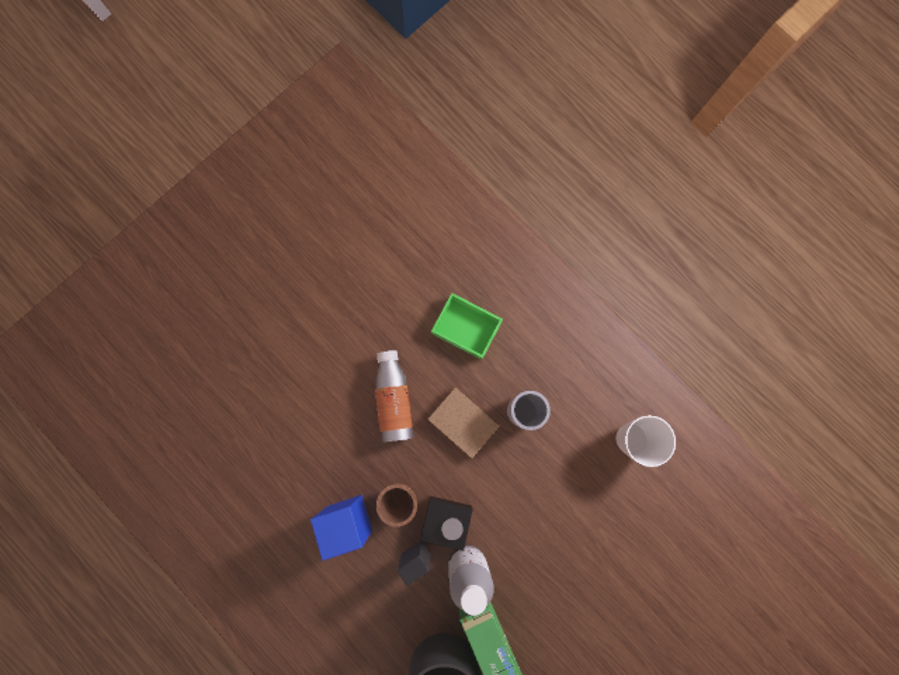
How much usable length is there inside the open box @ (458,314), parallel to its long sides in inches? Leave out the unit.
3.1

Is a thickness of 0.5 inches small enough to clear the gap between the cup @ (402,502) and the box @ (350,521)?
Yes.

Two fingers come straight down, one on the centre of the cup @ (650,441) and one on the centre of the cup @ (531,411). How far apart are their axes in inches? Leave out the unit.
6.5

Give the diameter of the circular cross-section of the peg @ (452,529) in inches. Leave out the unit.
1.1

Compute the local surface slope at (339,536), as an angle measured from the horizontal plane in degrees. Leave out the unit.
0

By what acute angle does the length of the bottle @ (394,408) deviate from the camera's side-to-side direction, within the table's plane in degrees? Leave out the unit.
82

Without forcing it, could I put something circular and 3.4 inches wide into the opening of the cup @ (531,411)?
No.

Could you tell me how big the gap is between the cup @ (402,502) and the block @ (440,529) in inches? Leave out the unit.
0.6

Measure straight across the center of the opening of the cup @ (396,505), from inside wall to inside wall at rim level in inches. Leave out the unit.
1.8

